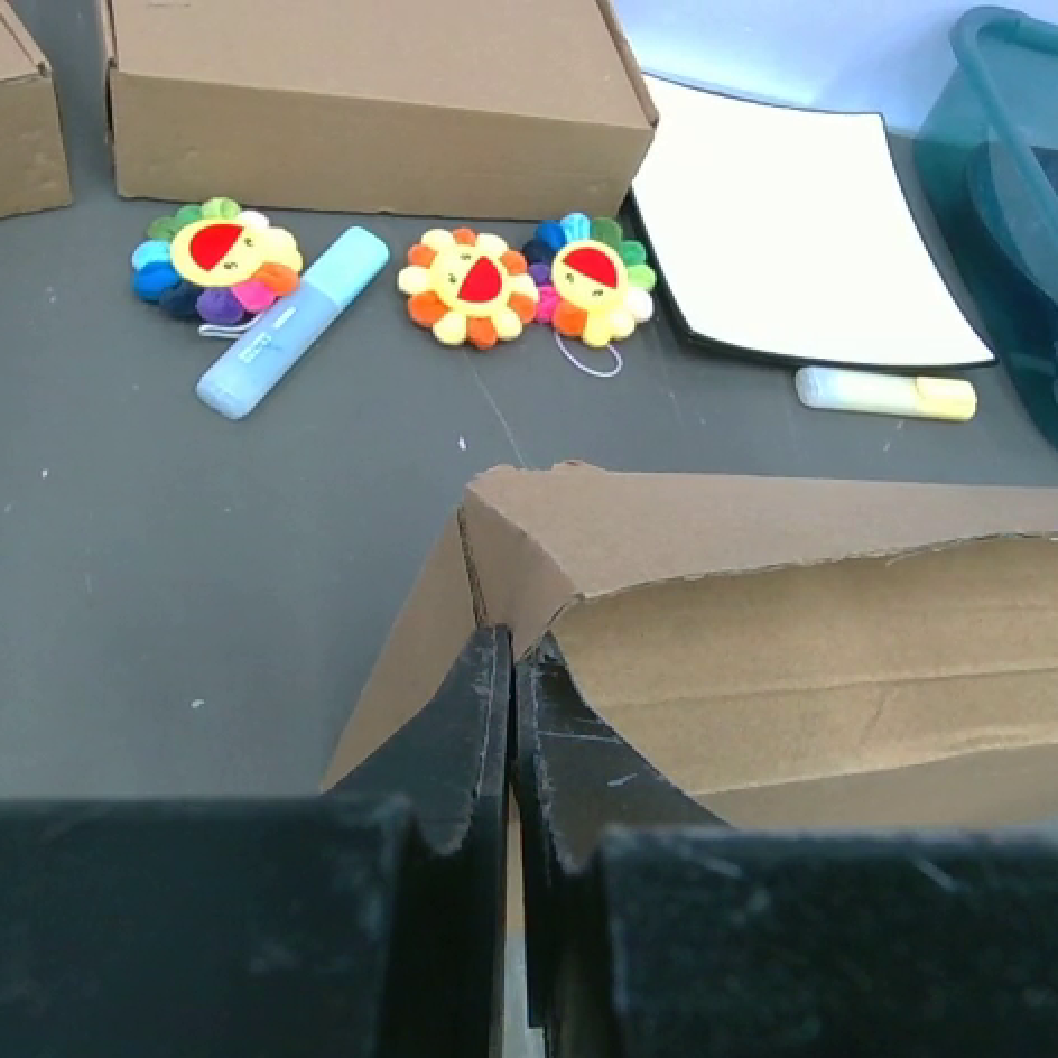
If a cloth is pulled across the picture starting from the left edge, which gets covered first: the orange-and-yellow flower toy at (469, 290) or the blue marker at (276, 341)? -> The blue marker
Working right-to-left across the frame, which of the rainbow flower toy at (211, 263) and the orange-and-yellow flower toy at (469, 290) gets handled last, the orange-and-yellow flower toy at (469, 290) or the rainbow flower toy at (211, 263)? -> The rainbow flower toy
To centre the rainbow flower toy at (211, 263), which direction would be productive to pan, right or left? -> Left
